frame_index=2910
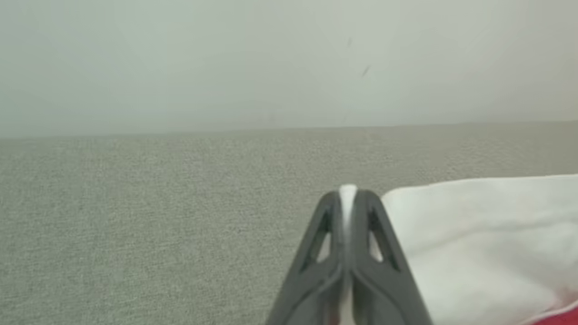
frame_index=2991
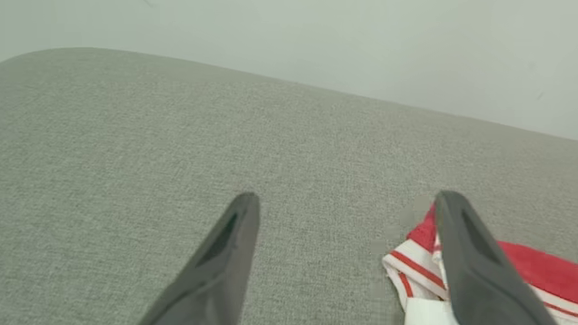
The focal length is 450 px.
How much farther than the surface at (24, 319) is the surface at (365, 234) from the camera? Approx. 2.3 inches
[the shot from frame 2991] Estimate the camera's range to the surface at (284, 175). Approx. 11.1 inches
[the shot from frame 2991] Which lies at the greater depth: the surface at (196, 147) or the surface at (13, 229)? The surface at (196, 147)
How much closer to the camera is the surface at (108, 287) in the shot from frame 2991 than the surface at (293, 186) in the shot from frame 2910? 4.3 inches
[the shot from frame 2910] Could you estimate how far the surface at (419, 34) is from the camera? Approx. 22.2 inches
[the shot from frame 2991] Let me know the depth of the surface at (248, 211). Approx. 3.9 inches
